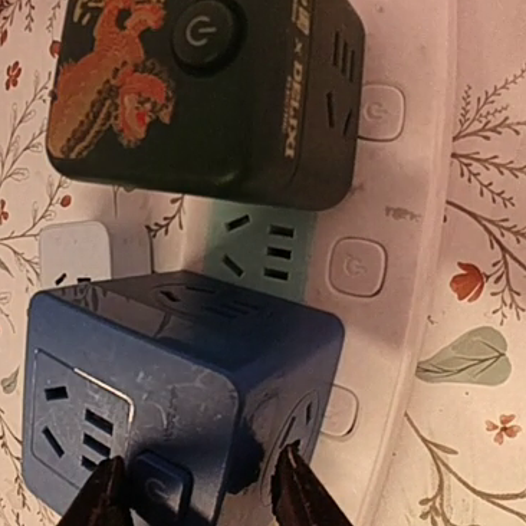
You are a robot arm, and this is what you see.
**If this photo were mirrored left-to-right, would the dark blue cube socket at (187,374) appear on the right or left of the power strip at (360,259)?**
Right

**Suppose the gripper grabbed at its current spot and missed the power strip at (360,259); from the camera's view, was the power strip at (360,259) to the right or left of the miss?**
Right

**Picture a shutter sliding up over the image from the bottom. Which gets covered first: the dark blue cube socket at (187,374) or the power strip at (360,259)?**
The dark blue cube socket

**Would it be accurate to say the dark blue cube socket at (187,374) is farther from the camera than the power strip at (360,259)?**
No

